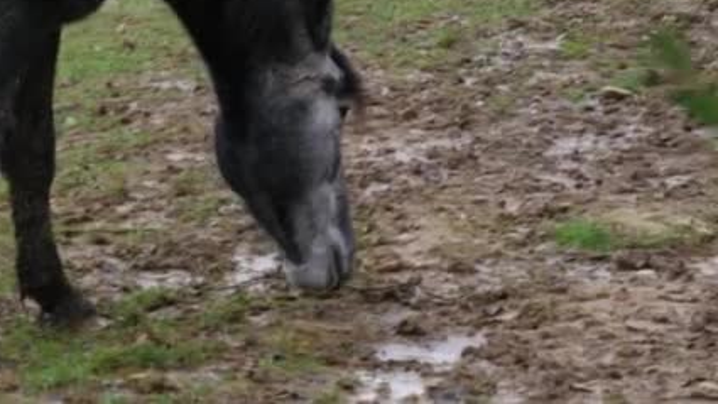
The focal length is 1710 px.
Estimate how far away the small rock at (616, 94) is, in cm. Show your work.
Opposite edges: (599, 90), (632, 96)
Actual span ≈ 16.0 cm
Span in the image = √((632 − 599)² + (96 − 90)²) = 34 px
Distance = focal length × actual span ÷ span in the image = 1710 × 16.0 ÷ 34 = 804.7 cm
